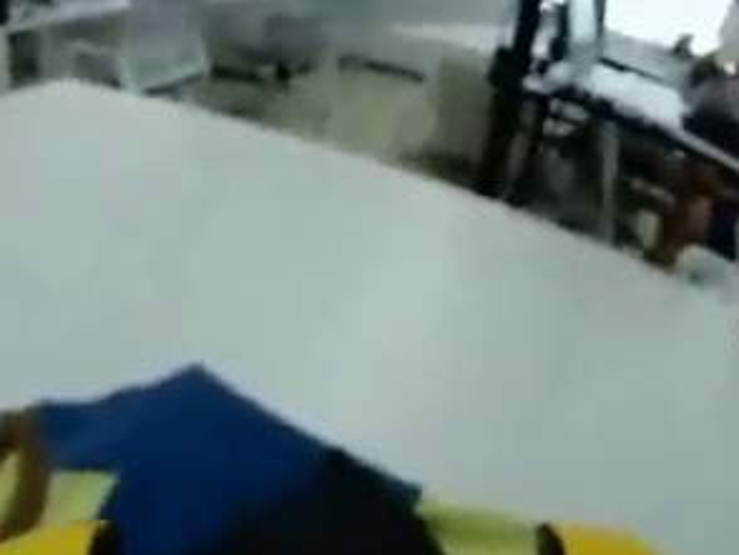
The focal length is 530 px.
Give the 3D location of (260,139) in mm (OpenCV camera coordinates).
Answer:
(-135, -175, 646)

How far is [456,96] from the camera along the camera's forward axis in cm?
268.4

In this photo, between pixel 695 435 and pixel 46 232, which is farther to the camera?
pixel 46 232

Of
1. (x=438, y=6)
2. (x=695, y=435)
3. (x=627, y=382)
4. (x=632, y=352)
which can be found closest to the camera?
(x=695, y=435)

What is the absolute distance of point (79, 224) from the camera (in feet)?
1.39

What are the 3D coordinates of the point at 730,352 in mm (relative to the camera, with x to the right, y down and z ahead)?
(333, 64, 406)

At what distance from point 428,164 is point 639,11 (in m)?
2.32

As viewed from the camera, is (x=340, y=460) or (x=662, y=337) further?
(x=662, y=337)

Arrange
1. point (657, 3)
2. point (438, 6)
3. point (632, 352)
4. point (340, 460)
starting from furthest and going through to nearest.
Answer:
point (438, 6) > point (657, 3) > point (632, 352) > point (340, 460)

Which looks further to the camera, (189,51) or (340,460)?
(189,51)

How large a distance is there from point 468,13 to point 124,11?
284.4 centimetres

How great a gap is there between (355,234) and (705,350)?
1.096ft

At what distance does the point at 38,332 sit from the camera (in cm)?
30.5

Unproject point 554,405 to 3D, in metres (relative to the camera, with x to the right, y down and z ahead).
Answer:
(0.121, 0.081, 0.324)

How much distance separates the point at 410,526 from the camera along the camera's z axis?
22.5 cm

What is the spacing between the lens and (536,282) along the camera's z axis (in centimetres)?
45.0

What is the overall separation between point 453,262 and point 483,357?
12.3 centimetres

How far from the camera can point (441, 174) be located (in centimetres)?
264.0

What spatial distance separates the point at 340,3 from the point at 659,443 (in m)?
4.74

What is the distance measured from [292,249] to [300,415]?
0.587 ft

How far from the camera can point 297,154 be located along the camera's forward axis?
2.031ft

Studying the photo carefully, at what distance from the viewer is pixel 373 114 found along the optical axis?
336.1 cm

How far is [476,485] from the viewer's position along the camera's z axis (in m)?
0.27
